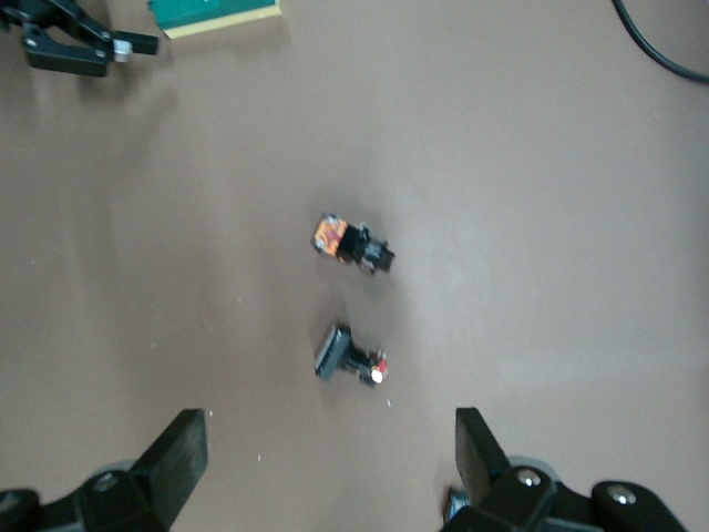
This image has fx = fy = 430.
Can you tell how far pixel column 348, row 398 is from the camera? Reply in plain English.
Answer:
Along the camera's viewing axis, pixel column 348, row 398 is 431 mm out.
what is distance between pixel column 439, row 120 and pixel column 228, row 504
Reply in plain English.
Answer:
Between pixel column 439, row 120 and pixel column 228, row 504, the distance is 447 mm.
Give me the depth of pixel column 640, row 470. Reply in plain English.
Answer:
From the lens, pixel column 640, row 470 is about 408 mm away.
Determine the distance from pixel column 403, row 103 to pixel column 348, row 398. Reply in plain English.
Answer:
A straight line from pixel column 403, row 103 to pixel column 348, row 398 would be 299 mm long.
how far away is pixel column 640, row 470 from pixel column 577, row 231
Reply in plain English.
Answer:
From pixel column 577, row 231 to pixel column 640, row 470 it is 238 mm.
